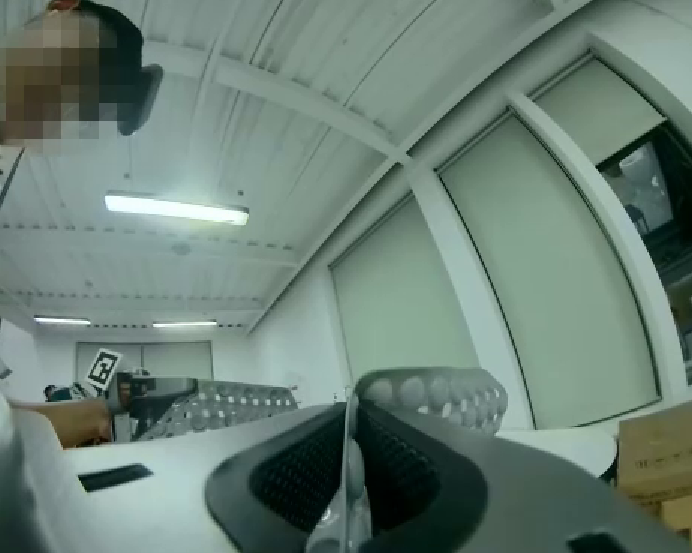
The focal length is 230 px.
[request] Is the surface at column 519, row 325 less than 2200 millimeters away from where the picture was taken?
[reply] Yes.
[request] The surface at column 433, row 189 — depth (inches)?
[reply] 55.6 inches.
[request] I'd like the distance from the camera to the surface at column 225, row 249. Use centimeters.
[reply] 256.0 centimeters.
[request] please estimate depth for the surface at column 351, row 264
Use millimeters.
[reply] 2110 millimeters.
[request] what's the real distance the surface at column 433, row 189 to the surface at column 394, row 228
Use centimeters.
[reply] 46.0 centimeters.
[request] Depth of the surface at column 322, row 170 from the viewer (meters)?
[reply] 1.916 meters.
